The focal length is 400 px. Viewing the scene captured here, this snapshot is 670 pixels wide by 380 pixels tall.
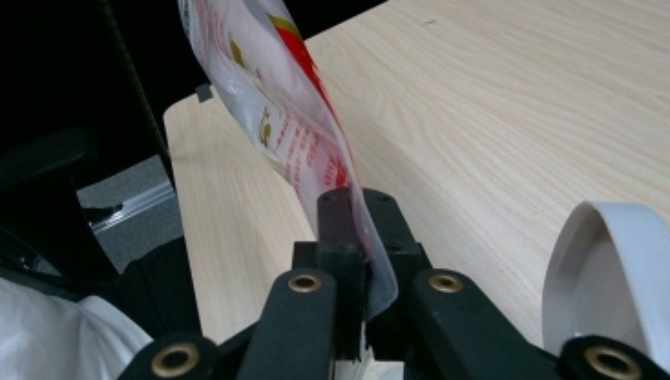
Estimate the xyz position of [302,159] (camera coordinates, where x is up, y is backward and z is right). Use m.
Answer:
(0.012, -0.152, -0.013)

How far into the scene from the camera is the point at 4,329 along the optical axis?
269mm

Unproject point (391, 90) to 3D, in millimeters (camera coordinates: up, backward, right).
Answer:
(113, -454, 64)

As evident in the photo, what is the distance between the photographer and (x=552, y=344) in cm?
14.2

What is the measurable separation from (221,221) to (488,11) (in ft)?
1.370

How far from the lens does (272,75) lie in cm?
13.3

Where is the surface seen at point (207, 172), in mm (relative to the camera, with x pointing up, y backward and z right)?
(20, -443, -145)

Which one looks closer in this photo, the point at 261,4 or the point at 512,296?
the point at 261,4

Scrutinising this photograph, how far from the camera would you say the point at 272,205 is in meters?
0.381

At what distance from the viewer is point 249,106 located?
0.166 m

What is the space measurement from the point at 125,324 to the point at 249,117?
0.306m

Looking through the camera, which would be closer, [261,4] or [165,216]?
[261,4]

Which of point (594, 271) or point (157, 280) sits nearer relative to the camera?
point (594, 271)

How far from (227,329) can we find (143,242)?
1.108 m

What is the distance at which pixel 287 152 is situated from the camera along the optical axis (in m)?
0.160

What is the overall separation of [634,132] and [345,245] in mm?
351

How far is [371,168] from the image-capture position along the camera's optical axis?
0.381 meters

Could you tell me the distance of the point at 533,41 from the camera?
1.465ft

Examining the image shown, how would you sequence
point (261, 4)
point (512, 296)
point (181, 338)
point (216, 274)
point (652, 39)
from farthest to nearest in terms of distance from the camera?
1. point (652, 39)
2. point (216, 274)
3. point (512, 296)
4. point (261, 4)
5. point (181, 338)

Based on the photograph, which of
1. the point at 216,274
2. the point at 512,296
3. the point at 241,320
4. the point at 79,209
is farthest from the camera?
the point at 79,209

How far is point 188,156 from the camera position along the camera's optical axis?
0.472 meters

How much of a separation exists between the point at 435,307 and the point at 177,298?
1.341ft
